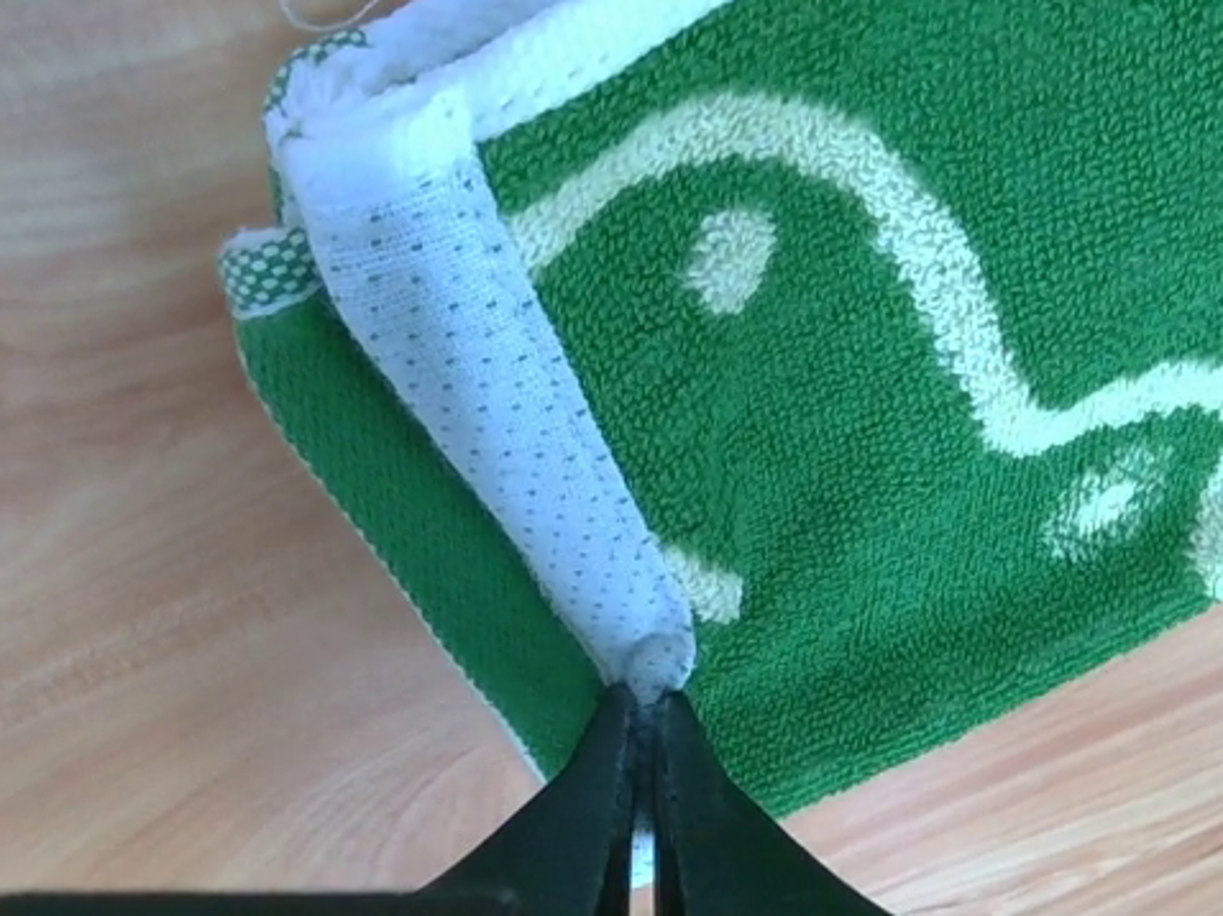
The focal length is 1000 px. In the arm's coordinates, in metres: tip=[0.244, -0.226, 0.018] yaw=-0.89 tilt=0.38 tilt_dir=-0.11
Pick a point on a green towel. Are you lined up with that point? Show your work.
Green towel: pixel (996, 305)
Spot straight below the gripper: (629, 688)
Error right in the picture: about 0.051 m
Error up in the picture: about 0.058 m
Picture right, in the arm's axes = (cos(yaw), sin(yaw)) = (cos(-0.89), sin(-0.89)) = (0.629, -0.777)
Picture up, in the arm's axes = (-sin(yaw), cos(yaw)) = (0.777, 0.629)
Move = error right * picture right + error up * picture up = 0.051 * (0.629, -0.777) + 0.058 * (0.777, 0.629) = (0.077, -0.003) m
Target = tip + move = (0.244, -0.226) + (0.077, -0.003) = (0.321, -0.229) m
Distance to move = sqrt(0.077^2 + (-0.003)^2) = 0.077 m
Lined up (within 0.02 m)? 0.077 >= 0.02, so no
